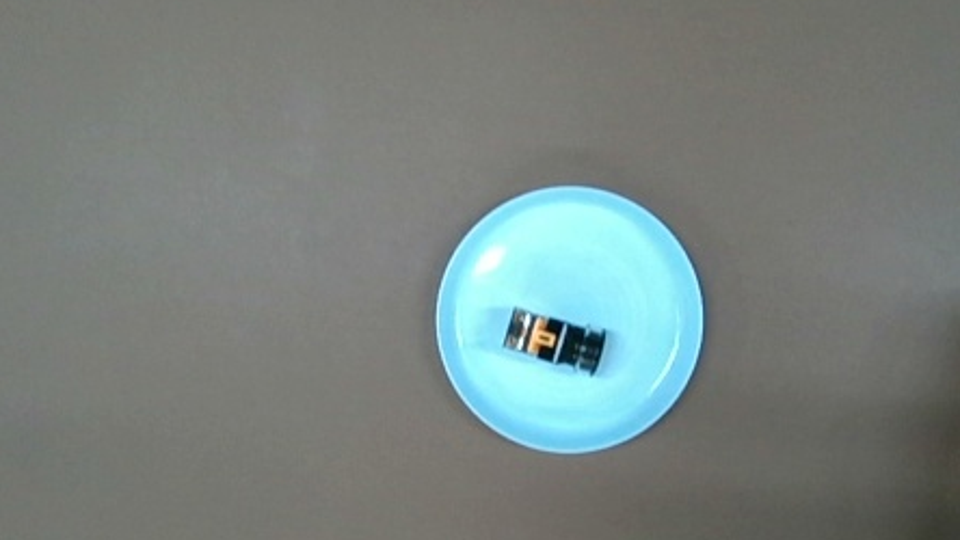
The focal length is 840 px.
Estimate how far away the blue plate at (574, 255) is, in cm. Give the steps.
Actual size ≈ 18.7 cm
Edges: (569, 186), (569, 452)
Size in the image = 452 - 186 = 266 px
Depth = focal length · actual size / size in the image = 840 · 18.7 / 266 = 59.1 cm
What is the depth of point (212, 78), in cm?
61.0
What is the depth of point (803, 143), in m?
0.595
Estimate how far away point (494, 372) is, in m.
0.603
